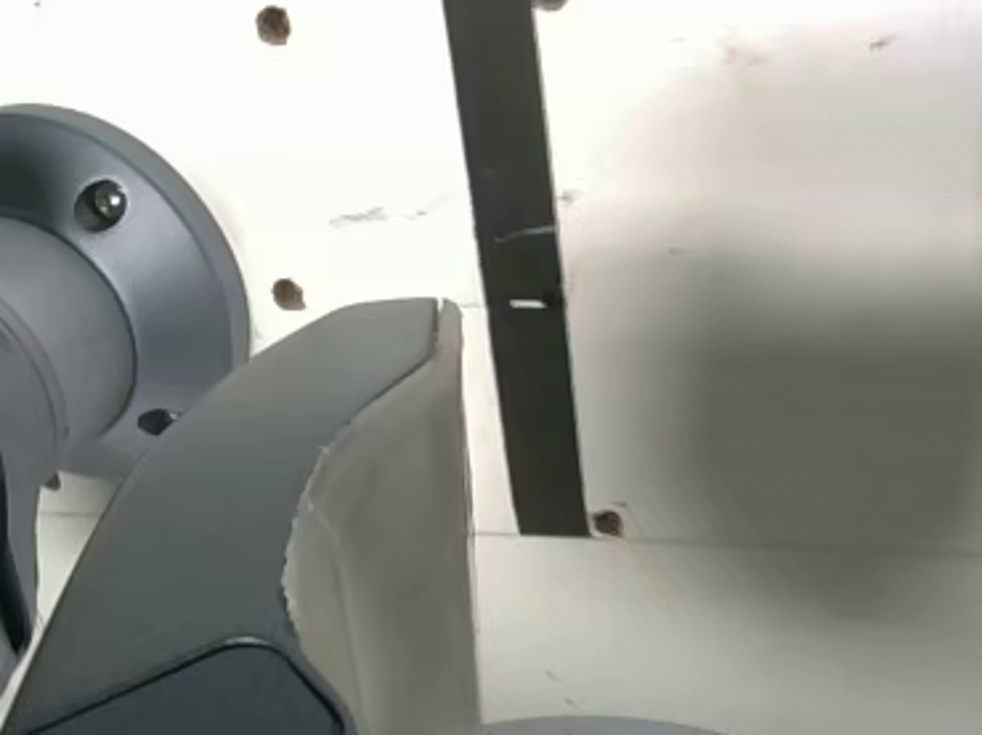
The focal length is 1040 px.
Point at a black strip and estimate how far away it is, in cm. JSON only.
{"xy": [518, 250], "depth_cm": 24.8}
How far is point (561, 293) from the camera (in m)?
0.250
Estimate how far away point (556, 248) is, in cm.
24.5
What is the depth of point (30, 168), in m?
0.252
